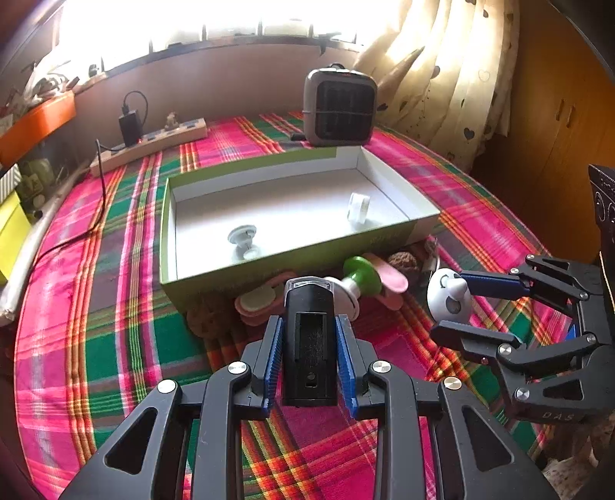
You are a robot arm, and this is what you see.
Prompt: how far between the surface at column 234, row 315 and the surface at column 295, row 462
Tell me briefly.
Response: 10.5 centimeters or so.

Prompt: how far between the surface at column 374, row 360 and the surface at column 191, row 151
Tell me briefly.
Response: 40.5 centimeters or so.

Prompt: how far between the surface at column 444, row 150 and the surface at column 374, row 207
Tell me briefly.
Response: 79.2 centimeters or so.

Prompt: Taking 10 centimeters as the threshold, is the surface at column 374, row 360 beyond it from the camera? Answer yes or no.
Response: No.

